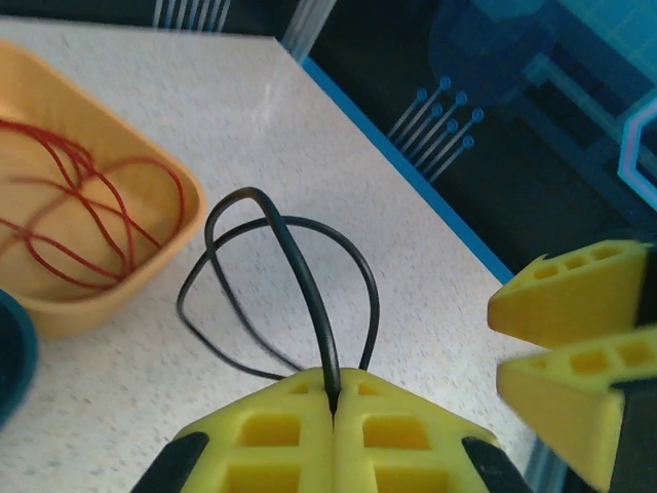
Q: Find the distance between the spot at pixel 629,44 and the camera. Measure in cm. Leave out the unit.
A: 48
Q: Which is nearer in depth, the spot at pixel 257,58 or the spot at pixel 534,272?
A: spot at pixel 534,272
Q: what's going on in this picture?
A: yellow gripper fingers are holding a looped black cable over a speckled white surface, with a tray of red cord off to the left and another yellow gripper on the right.
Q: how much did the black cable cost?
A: can't tell from the photo
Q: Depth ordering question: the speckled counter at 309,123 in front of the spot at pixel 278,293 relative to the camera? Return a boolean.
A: False
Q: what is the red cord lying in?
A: a yellow-orange tray
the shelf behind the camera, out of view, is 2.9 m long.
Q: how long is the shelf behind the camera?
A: 2.9 m
